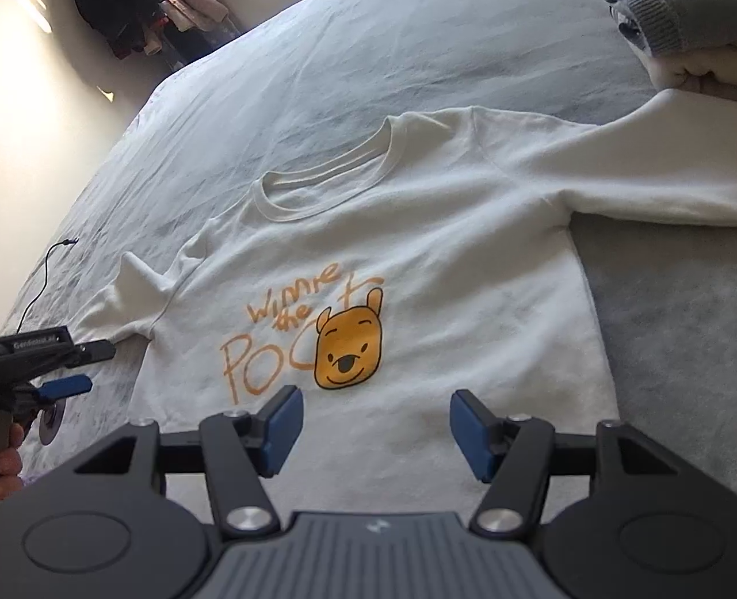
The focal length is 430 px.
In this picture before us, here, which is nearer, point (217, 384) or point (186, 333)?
point (217, 384)

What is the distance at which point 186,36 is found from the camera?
2.047 m

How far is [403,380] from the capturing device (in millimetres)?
210

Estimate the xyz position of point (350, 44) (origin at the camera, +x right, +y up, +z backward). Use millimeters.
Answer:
(-29, 398, -585)

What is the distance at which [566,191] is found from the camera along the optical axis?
8.03 inches

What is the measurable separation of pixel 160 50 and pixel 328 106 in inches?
94.63

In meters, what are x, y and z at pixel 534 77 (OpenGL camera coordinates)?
(0.140, 0.188, -0.309)

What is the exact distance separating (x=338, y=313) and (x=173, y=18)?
253.6 cm

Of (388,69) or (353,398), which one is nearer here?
(353,398)

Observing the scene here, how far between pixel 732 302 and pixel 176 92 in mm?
1573

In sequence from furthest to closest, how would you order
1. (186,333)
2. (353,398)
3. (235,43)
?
(235,43) → (186,333) → (353,398)

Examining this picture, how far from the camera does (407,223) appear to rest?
0.275 m

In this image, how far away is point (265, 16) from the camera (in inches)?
83.32

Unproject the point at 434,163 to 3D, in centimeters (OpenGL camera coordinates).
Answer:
(4.8, 9.9, -29.9)

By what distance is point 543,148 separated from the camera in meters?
0.241

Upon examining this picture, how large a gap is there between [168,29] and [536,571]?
277.9cm

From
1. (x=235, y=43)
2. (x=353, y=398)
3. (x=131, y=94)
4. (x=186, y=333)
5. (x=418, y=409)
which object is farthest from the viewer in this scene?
(x=131, y=94)

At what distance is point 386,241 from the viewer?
0.280 meters

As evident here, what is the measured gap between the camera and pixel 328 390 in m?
0.233

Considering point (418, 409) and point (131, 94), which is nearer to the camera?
point (418, 409)

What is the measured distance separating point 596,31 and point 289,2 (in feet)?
7.829

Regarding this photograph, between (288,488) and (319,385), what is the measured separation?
6.1 cm

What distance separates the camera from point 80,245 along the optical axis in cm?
78.1
